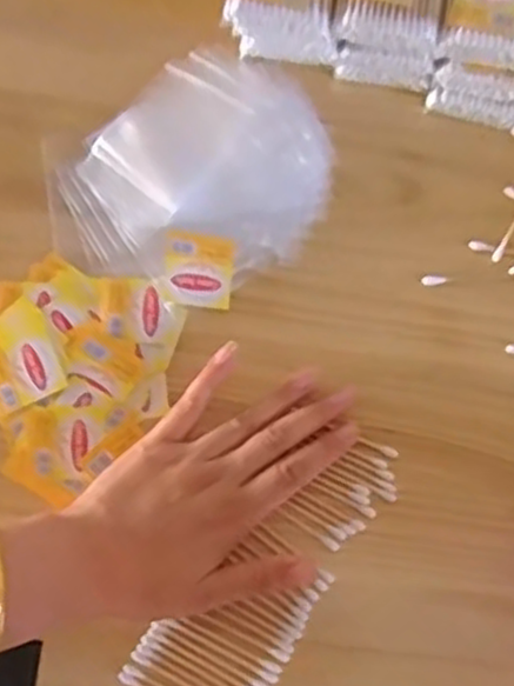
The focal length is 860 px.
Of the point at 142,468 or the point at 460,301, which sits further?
the point at 460,301

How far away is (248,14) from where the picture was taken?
494 millimetres

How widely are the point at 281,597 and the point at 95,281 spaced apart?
21.1 centimetres

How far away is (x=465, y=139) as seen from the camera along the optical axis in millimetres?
542

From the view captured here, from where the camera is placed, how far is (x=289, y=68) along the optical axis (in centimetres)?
55.7

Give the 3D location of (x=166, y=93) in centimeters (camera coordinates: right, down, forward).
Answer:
(-5.5, -15.1, 54.0)

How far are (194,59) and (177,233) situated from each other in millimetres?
116

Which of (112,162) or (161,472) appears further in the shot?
(112,162)

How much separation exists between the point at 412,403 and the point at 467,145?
0.165 metres

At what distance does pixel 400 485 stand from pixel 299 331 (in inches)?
4.26

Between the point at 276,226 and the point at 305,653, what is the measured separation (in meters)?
0.246

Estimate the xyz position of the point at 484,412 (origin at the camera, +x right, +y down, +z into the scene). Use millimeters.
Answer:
(132, 41, 500)

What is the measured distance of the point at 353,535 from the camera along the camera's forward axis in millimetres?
475

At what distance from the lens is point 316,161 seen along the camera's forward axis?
1.730 ft

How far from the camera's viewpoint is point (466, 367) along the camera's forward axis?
50.6 cm

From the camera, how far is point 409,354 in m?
0.510

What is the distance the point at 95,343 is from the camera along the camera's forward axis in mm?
497

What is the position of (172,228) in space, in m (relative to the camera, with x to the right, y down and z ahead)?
(-0.050, -0.065, 0.510)

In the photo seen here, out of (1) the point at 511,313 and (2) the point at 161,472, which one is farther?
(1) the point at 511,313

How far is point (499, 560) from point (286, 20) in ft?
1.059

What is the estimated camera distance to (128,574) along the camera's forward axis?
424mm
